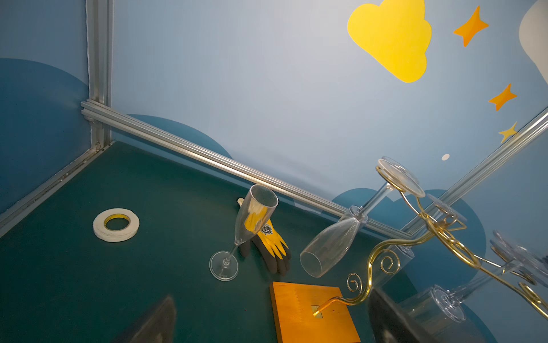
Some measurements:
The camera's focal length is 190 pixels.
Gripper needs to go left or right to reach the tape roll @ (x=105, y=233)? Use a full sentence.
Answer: In the photo, the tape roll @ (x=105, y=233) is found to the left of the gripper.
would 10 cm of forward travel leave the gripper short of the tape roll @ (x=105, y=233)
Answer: yes
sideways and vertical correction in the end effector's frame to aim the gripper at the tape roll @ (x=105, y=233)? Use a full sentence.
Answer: The sideways and vertical offset from the gripper's axis to the tape roll @ (x=105, y=233) is 30.2 cm to the left and 13.8 cm down.
